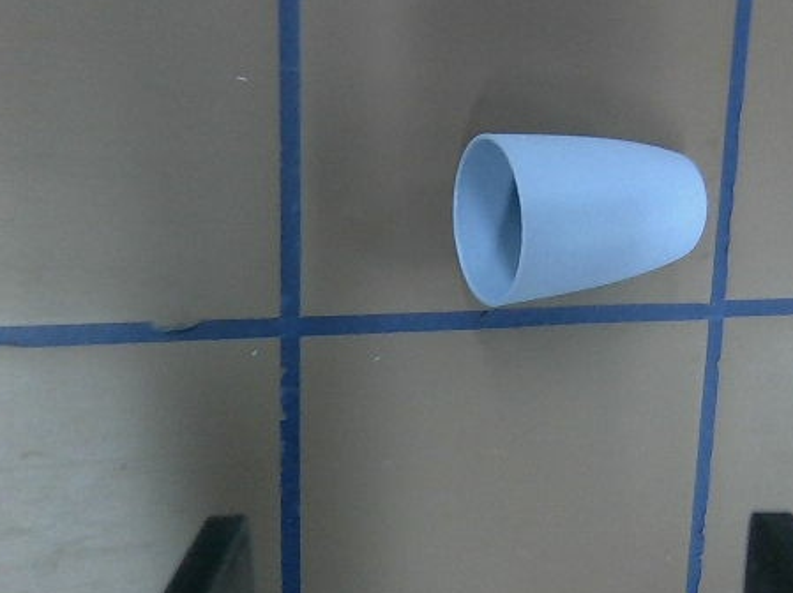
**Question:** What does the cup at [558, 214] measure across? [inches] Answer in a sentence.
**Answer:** From the image, the width of the cup at [558, 214] is estimated at 2.7 in.

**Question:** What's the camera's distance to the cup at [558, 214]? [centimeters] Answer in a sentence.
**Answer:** The distance from the camera to the cup at [558, 214] is 35.5 cm.

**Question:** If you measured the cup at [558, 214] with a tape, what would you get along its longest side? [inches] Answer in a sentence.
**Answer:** The longest visible dimension of the cup at [558, 214] is 4.7 in.

